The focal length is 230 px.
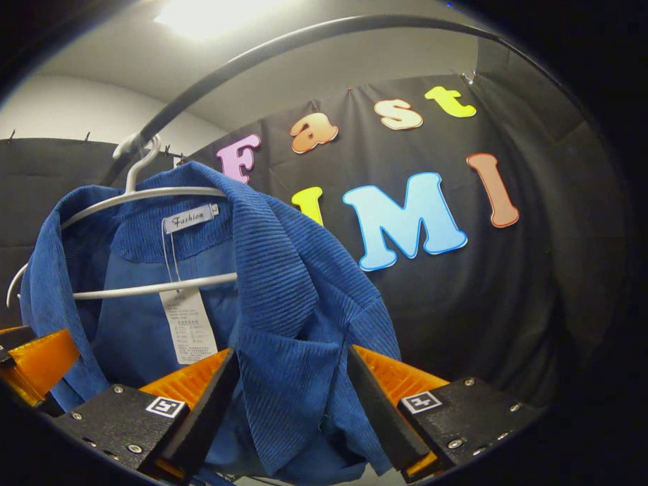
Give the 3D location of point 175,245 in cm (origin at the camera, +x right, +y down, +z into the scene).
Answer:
(-12.8, 0.2, 16.5)

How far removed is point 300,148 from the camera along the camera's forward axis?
2.928ft

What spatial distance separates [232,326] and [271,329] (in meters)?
0.054

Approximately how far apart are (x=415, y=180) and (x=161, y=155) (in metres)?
1.434

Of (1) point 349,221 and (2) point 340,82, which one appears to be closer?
(1) point 349,221

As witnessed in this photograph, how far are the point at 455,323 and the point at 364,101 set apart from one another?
1.081 metres

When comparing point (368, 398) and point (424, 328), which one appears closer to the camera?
point (368, 398)

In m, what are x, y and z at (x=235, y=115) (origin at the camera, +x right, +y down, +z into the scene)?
(-0.953, -1.706, 2.082)

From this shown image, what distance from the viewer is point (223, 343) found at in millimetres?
163

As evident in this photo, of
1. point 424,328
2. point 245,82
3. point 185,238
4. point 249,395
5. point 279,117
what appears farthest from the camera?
point 245,82

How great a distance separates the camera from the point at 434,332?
579 mm

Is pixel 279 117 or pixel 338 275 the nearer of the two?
pixel 338 275

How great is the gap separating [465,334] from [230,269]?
73.3 centimetres

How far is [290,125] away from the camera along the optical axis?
0.943 m

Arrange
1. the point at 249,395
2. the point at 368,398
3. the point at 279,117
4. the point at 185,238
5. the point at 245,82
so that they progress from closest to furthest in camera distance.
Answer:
the point at 368,398, the point at 249,395, the point at 185,238, the point at 279,117, the point at 245,82

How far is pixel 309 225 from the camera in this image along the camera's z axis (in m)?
0.178

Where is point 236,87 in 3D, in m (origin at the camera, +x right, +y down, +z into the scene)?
(-0.794, -1.802, 1.633)

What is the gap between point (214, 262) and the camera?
0.170 meters

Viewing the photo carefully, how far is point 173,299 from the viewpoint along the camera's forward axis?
0.514 ft

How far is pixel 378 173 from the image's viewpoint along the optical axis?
0.739 m

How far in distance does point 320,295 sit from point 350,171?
0.706 meters

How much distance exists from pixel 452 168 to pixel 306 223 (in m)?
0.726

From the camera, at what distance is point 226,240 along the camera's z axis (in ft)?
0.568
